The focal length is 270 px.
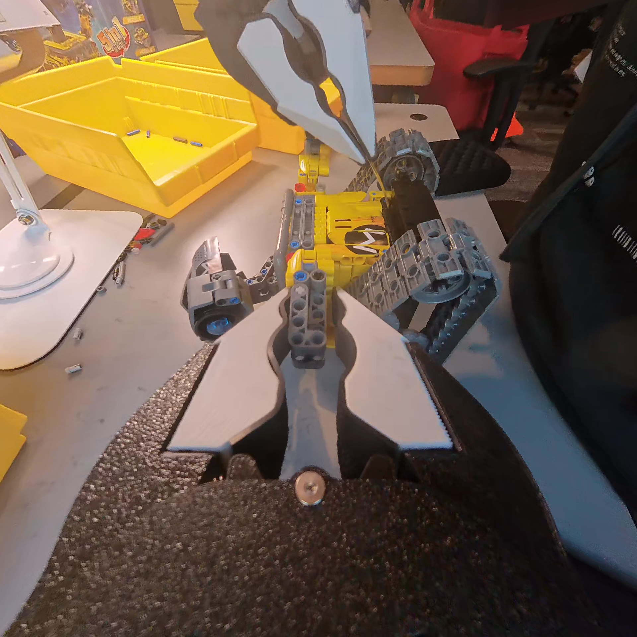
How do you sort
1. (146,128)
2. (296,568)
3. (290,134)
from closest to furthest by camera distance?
(296,568) → (290,134) → (146,128)

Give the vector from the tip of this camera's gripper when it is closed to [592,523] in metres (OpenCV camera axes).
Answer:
(0.169, 0.140, 0.012)

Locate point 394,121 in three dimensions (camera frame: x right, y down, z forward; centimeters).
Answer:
(15.3, -39.3, 53.4)

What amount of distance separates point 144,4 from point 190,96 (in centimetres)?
62.6

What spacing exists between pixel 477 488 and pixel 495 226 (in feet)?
1.22

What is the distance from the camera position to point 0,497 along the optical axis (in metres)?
0.17

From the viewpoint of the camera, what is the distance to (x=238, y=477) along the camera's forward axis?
5.7 centimetres

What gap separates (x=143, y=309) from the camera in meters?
0.27

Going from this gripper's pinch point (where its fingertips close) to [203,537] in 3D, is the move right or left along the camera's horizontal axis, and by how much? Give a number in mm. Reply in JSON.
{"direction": "left", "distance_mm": 19}

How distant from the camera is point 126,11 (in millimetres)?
475

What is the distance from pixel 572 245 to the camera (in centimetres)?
20.4

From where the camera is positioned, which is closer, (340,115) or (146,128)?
(340,115)

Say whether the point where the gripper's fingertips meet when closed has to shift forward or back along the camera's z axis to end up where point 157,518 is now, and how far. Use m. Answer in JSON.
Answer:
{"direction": "back", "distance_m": 0.105}

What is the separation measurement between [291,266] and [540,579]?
12.7cm

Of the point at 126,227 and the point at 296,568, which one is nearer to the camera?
the point at 296,568

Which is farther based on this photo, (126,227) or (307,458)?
(126,227)

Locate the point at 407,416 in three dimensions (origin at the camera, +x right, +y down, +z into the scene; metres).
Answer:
(0.023, 0.026, 0.070)

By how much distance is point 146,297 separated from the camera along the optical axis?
0.27 meters

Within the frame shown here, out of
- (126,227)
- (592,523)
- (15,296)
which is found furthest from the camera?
(126,227)

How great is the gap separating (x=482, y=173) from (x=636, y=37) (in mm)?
214

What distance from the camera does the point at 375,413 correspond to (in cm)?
7.1

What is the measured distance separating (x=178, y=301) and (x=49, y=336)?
4.34 inches

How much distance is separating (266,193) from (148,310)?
0.23 metres

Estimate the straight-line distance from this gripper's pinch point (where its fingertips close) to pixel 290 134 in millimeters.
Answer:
392

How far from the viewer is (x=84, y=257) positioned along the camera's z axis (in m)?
0.30

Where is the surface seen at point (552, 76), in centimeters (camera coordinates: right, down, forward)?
(228.1, -235.9, 260.8)

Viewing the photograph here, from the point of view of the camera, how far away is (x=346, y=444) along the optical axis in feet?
0.25
